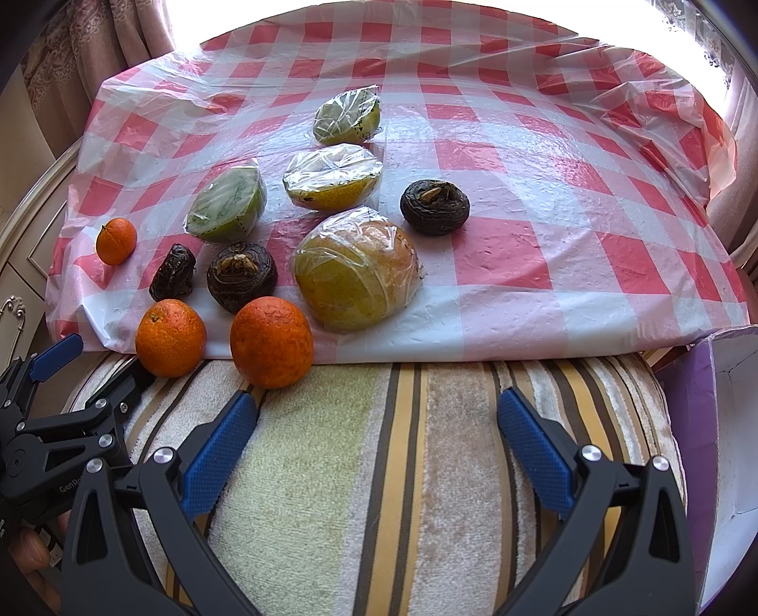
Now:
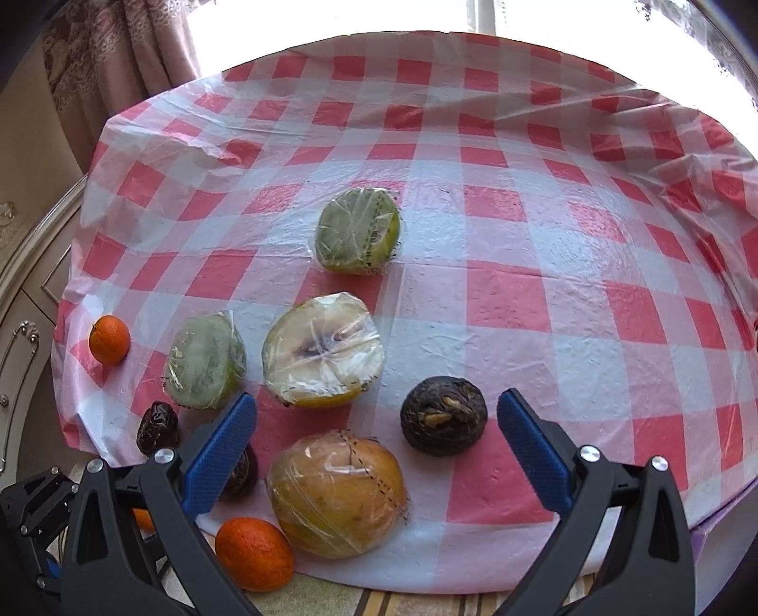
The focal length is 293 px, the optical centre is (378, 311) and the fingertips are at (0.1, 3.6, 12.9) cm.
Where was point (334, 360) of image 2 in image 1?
[345, 169]
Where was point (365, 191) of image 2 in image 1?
[352, 92]
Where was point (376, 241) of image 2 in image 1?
[366, 114]
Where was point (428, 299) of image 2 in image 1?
[406, 158]
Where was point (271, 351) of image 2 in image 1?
[291, 175]
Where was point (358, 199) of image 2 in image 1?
[347, 97]
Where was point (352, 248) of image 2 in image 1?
[346, 123]
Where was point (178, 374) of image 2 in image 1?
[203, 212]
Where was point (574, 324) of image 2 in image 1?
[526, 172]
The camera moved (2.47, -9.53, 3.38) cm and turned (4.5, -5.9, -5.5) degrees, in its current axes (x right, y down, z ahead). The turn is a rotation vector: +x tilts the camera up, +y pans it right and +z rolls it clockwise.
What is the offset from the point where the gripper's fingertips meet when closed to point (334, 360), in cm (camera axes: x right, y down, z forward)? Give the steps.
Same point in image 1: (345, 169)
Lens distortion: too large to triangulate
Depth ≈ 13.3 cm
Right of the camera = (x - centre x) × depth / focal length = (334 - 378) × 13.3 / 293 = -2.0 cm
Down from the camera = (y - centre y) × depth / focal length = (360 - 311) × 13.3 / 293 = 2.2 cm
Offset = (right, down, depth) - fingertips = (-2.0, 2.2, 13.3) - (0.1, 3.6, 12.9) = (-2.1, -1.4, 0.4) cm
Between the fingers? maybe
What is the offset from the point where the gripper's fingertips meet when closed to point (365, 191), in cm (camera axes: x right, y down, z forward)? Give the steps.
Same point in image 1: (352, 92)
Lens distortion: too large to triangulate
Depth ≈ 18.1 cm
Right of the camera ≈ -0.8 cm
Down from the camera ≈ -7.9 cm
Offset = (right, down, depth) - fingertips = (-0.8, -7.9, 18.1) - (0.1, 3.6, 12.9) = (-0.9, -11.5, 5.2) cm
Between the fingers? no
